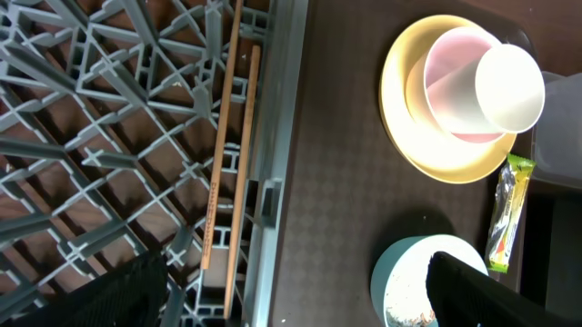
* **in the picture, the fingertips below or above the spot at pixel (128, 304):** above
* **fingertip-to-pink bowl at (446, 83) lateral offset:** right by 0.146 m
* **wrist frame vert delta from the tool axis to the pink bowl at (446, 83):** up by 0.018 m
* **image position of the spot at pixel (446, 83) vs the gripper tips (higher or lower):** higher
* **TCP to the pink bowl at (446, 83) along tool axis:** 0.217 m
